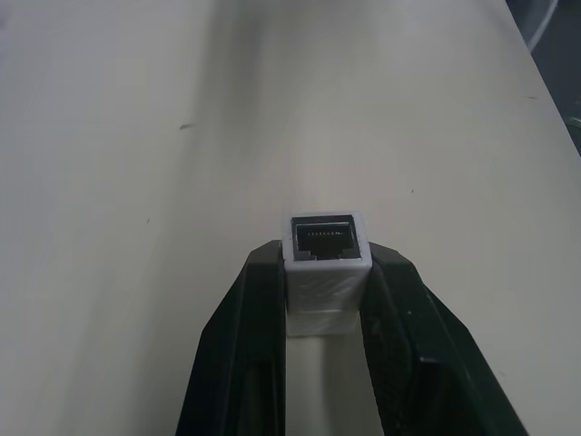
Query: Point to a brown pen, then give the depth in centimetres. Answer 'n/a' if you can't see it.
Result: n/a
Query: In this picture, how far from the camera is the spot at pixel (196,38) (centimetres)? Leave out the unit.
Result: 18
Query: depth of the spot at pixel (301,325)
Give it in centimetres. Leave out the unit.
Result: 10
